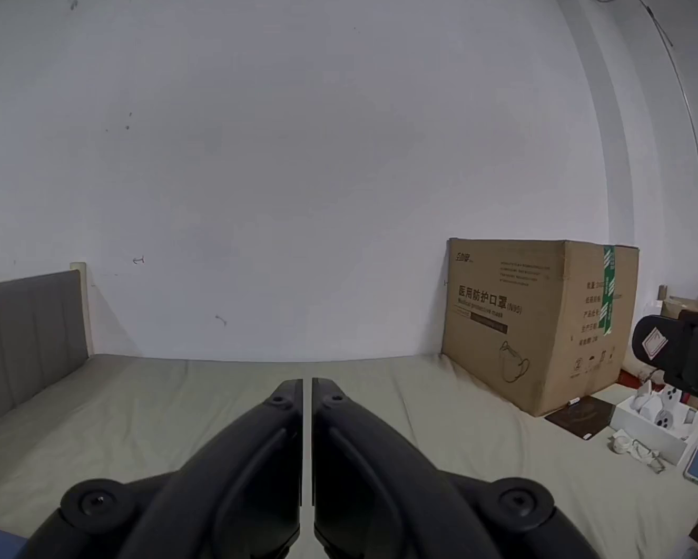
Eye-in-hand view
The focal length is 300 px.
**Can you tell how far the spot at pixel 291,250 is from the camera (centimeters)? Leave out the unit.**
109.5

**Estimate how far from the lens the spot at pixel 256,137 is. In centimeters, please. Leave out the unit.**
100.8

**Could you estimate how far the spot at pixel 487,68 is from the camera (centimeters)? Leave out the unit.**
120.7

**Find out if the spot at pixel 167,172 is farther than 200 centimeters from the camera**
Nope

